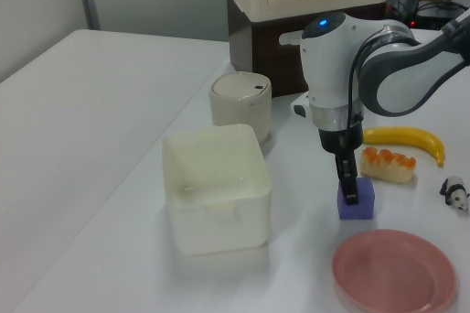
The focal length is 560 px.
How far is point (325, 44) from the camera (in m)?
0.834
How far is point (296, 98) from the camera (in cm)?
98.9
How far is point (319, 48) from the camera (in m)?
0.840
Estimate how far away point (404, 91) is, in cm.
77.3
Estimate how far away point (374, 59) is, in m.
0.796
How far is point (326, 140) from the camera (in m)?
0.957
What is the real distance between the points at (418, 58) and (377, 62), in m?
0.055
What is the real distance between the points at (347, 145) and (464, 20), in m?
0.283
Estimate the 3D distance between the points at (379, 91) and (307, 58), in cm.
13.6
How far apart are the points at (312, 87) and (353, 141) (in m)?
0.125
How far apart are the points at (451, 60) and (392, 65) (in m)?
0.078
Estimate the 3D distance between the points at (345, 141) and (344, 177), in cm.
6.2
